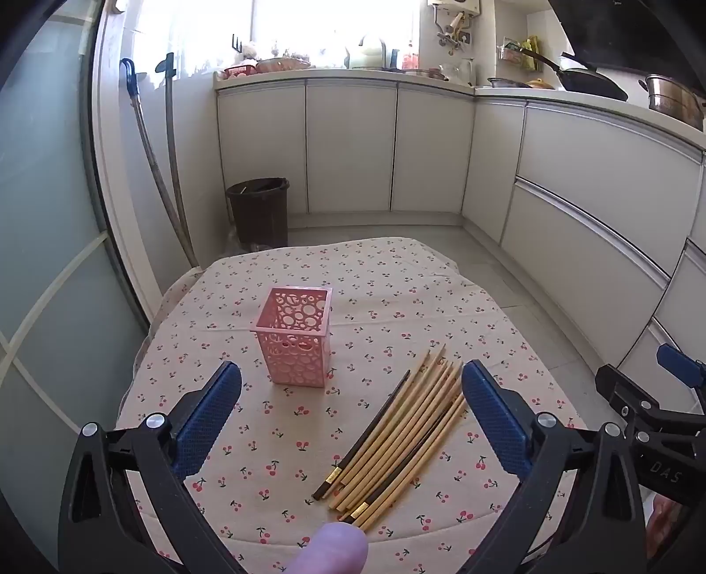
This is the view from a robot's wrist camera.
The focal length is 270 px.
Depth to the cherry-print tablecloth at (397, 300), please. Measure in inches. No need to be exact.

18

Please tell me the depth of the spot at (200, 165) as seen from the camera. Measure in inches. No need to be exact.

33

Compute the depth difference, the dark bin at (260, 212) minus the pink perforated holder at (294, 338). Measure in inches. No need to be exact.

27

